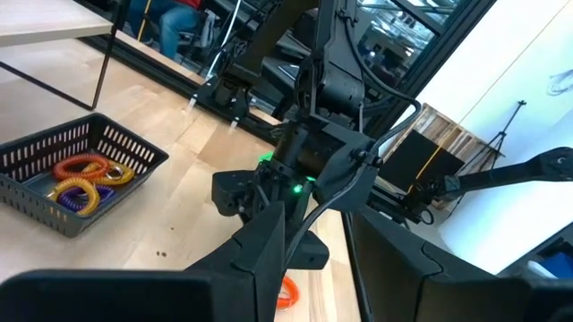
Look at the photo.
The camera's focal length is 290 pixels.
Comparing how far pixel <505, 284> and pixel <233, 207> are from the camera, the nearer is pixel <505, 284>.
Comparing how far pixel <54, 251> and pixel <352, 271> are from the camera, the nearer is pixel <54, 251>.
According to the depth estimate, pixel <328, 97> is 0.307 m from the camera.
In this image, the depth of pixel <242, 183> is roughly 0.328 m.
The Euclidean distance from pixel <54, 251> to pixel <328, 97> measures 0.327 m.
